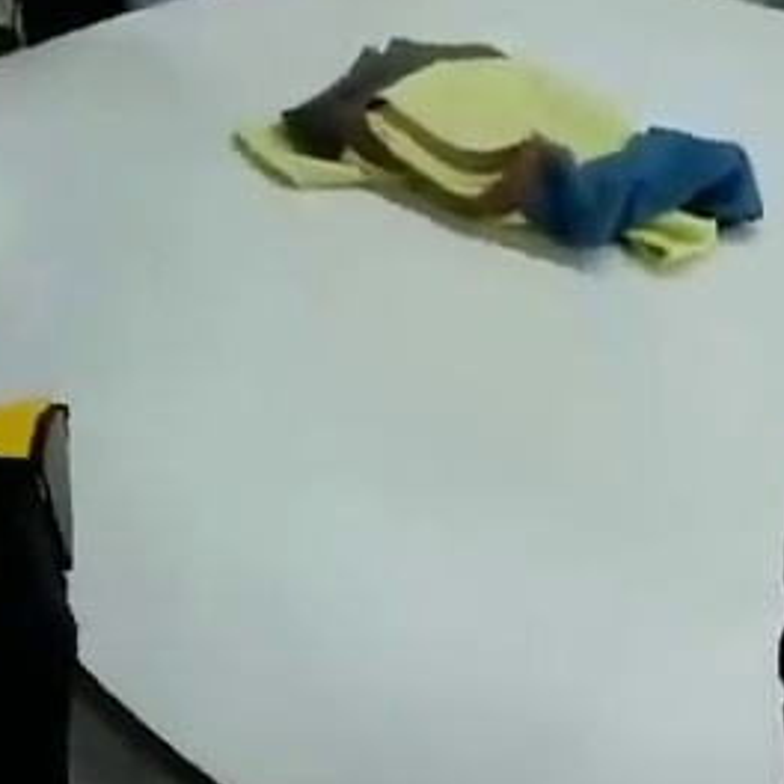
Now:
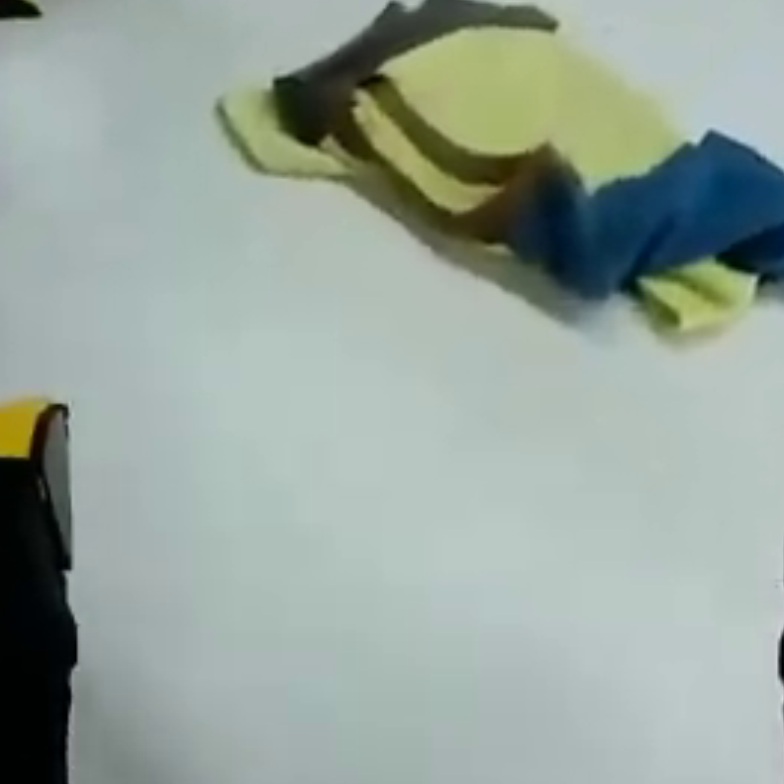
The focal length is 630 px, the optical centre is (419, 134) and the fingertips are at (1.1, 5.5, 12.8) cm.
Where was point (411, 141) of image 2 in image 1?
[421, 147]
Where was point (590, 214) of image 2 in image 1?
[582, 182]
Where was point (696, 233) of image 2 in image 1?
[663, 189]
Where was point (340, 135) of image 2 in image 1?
[359, 148]
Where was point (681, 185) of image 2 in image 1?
[645, 157]
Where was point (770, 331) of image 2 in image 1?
[735, 262]
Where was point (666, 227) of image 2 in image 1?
[638, 188]
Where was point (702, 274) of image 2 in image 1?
[672, 222]
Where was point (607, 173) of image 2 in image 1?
[589, 152]
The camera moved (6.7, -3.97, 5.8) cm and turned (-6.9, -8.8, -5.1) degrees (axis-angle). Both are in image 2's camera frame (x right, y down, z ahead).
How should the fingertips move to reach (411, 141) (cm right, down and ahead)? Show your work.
Same point in image 1: (421, 147)
Lens distortion: small
With the camera's turn undone = (421, 147) rotated by (6.9, 8.8, 5.1) degrees = (521, 75)
Parallax in x = 521 - 411 = 110 px
Pixels from centre = 521 - 419 = 102 px
Depth = (focal length * move right - pixels from centre * move ahead) / parallax = (630 * 6.7 - 102 * 5.8) / 110 = (4221 - 591.6) / 110 = 3629.4 / 110 = 33.0 cm
Right of the camera = (x - centre x) * depth / focal length = (411 - 419) * 33.0 / 630 = -0.4 cm
Down from the camera = (y - centre y) * depth / focal length = (141 - 134) * 33.0 / 630 = 0.4 cm
Offset = (right, down, depth) - fingertips = (-0.4, 0.4, 33.0) - (1.1, 5.5, 12.8) = (-1.5, -5.1, 20.2) cm
Would closing now pinch that exact spot? no
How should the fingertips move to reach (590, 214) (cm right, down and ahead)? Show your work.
Same point in image 1: (582, 182)
Lens distortion: small
With the camera's turn undone = (582, 182) rotated by (6.9, 8.8, 5.1) degrees = (688, 126)
Parallax in x = 688 - 590 = 98 px
Pixels from centre = 688 - 419 = 269 px
Depth = (focal length * move right - pixels from centre * move ahead) / parallax = (630 * 6.7 - 269 * 5.8) / 98 = (4221 - 1560.2) / 98 = 2660.8 / 98 = 27.2 cm
Right of the camera ~ 7.6 cm
Down from the camera ~ 3.6 cm
Offset = (right, down, depth) - fingertips = (7.6, 3.6, 27.2) - (1.1, 5.5, 12.8) = (6.5, -1.9, 14.4) cm
Would closing now pinch that exact spot? no
